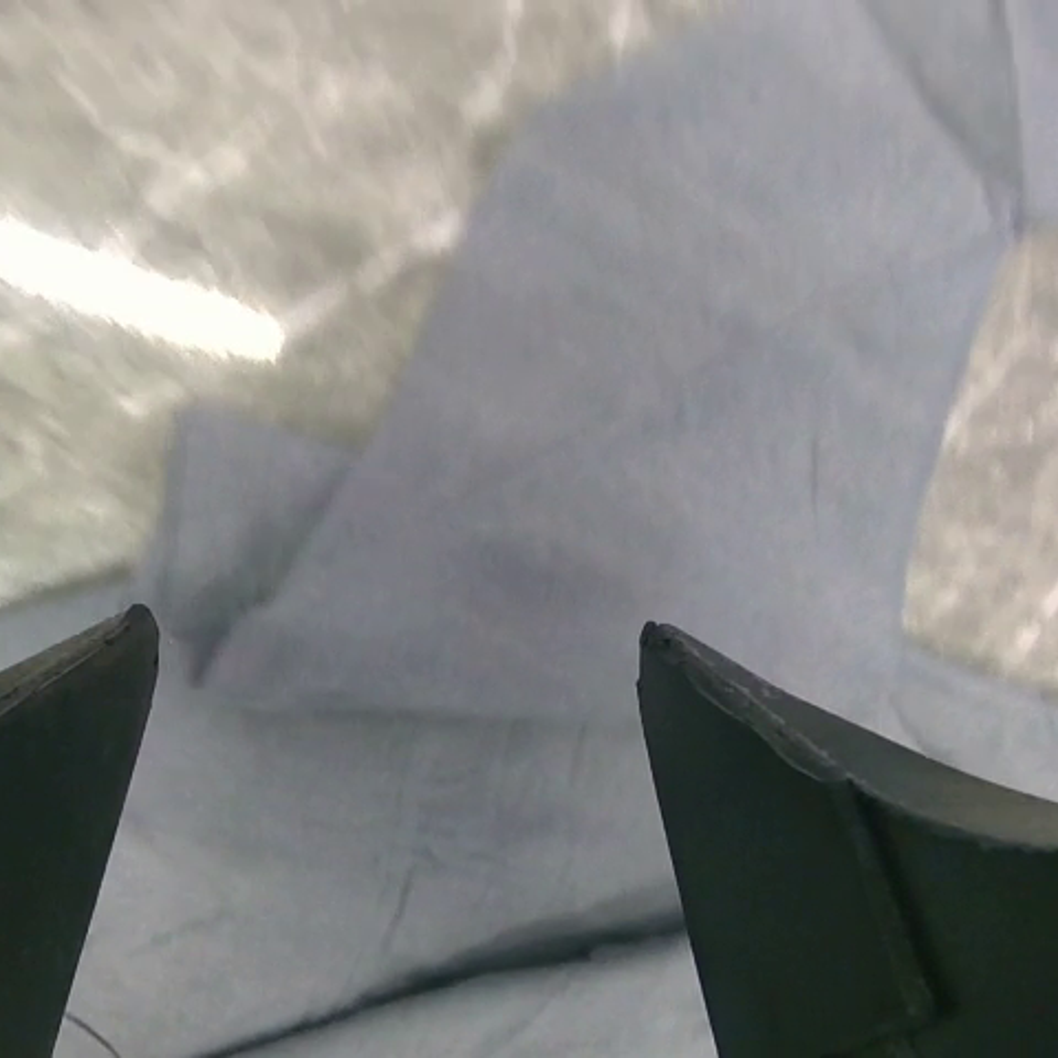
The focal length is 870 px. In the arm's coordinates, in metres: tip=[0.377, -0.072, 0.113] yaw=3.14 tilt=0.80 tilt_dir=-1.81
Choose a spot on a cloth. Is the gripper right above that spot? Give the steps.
Cloth: at (688, 362)
Where the gripper would land: (331, 562)
Error right in the picture ≈ 0.109 m
Error up in the picture ≈ 0.058 m
Picture right, in the arm's axes = (cos(yaw), sin(yaw)) = (cos(3.14), sin(3.14)) = (-1.000, 0.002)
Picture up, in the arm's axes = (-sin(yaw), cos(yaw)) = (-0.002, -1.000)
Move = error right * picture right + error up * picture up = 0.109 * (-1.000, 0.002) + 0.058 * (-0.002, -1.000) = (-0.109, -0.058) m
New position = tip + move = (0.377, -0.072) + (-0.109, -0.058) = (0.268, -0.130) m
Length of the move = sqrt((-0.109)^2 + (-0.058)^2) = 0.123 m
Lined up (within 0.02 m)? 0.123 >= 0.02, so no
